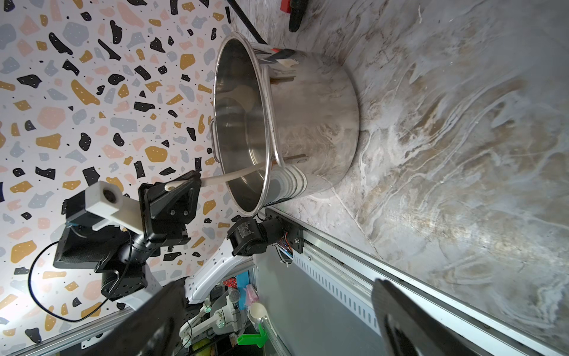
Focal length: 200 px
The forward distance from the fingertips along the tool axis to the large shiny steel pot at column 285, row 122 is 180 millimetres.
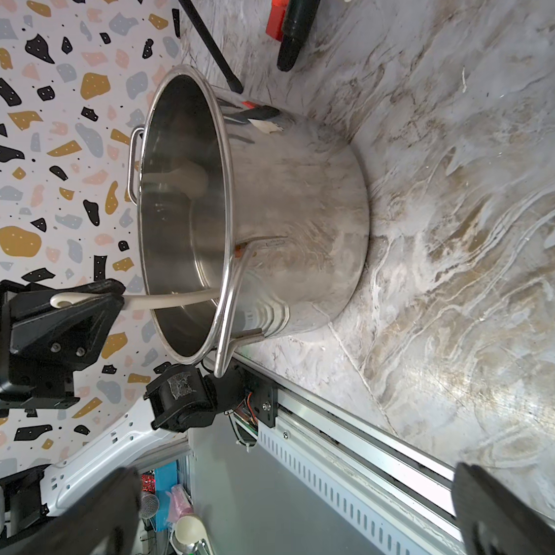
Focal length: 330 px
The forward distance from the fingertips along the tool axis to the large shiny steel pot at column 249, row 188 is 188 millimetres.
